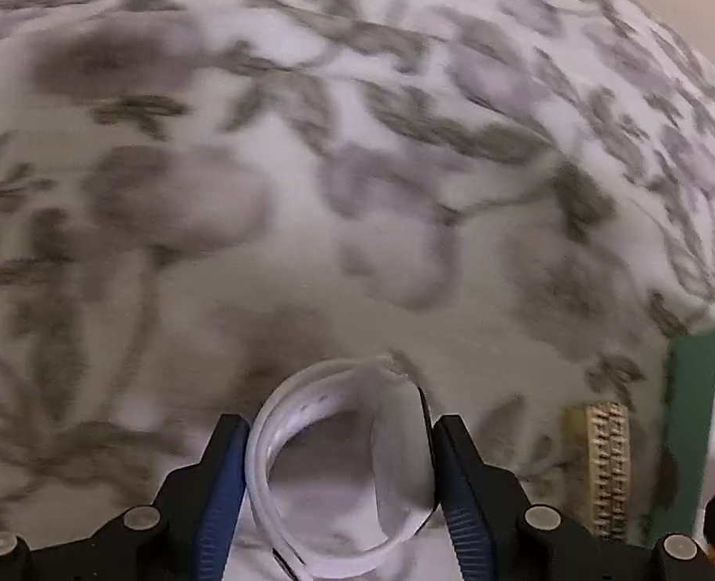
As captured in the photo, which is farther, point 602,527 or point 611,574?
point 602,527

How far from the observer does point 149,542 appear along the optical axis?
0.068 metres

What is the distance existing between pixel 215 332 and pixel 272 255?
1.21 inches

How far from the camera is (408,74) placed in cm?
18.5

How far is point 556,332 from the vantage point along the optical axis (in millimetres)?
170

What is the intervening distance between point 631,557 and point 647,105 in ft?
0.860

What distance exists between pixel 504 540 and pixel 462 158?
0.144m

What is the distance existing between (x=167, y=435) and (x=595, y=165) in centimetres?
20.8

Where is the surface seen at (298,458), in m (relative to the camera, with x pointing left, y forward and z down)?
(0.017, 0.135, 0.049)

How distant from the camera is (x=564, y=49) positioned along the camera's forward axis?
0.752ft

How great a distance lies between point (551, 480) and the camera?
6.02 inches

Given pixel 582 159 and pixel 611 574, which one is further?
pixel 582 159

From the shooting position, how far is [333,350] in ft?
0.483

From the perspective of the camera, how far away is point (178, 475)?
88 mm

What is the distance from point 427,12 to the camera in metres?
0.208

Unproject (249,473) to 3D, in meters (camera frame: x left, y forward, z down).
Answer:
(0.027, 0.112, 0.045)

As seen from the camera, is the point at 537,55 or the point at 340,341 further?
the point at 537,55
